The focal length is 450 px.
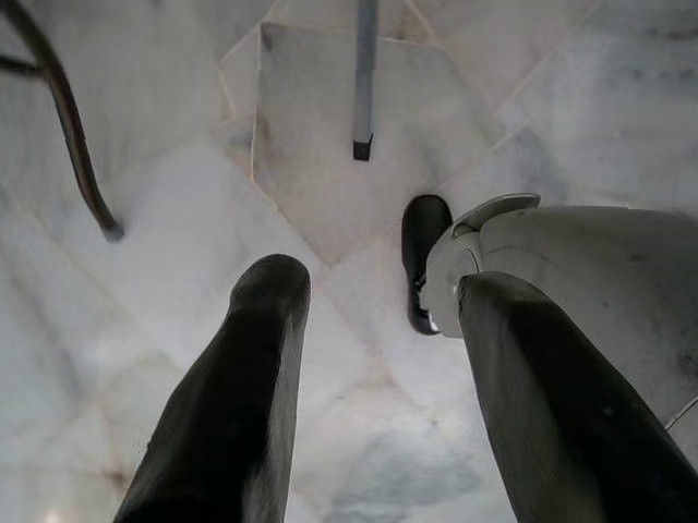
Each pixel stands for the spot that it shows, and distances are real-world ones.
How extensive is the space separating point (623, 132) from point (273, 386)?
663mm

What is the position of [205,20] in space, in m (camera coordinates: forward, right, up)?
(0.586, -0.198, 0.326)

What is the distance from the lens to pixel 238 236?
636mm

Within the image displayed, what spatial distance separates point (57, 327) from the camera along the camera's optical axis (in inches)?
25.65

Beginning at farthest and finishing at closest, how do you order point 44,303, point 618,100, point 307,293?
point 44,303 → point 618,100 → point 307,293

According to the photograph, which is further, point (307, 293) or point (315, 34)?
point (315, 34)

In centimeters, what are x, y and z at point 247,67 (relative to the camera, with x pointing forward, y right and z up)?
(59.4, -14.4, 26.6)

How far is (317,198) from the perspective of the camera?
618 mm

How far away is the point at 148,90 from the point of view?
60.6 cm

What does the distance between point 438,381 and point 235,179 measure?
0.415m

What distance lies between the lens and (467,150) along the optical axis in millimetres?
596

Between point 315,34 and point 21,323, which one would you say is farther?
point 21,323

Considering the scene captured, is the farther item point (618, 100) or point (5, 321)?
point (5, 321)

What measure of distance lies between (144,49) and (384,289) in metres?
0.467

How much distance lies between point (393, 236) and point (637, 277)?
0.494 metres

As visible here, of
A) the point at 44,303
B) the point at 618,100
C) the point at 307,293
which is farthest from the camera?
the point at 44,303

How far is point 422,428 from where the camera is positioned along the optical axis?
0.647 meters

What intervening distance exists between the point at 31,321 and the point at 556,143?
0.793m

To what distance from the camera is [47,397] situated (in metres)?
0.670

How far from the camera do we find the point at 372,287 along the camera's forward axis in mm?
630

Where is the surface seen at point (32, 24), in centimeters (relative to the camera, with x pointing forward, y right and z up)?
(43.9, -32.1, 23.9)

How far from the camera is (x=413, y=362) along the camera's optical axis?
2.111 ft

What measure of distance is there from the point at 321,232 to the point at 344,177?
0.084m
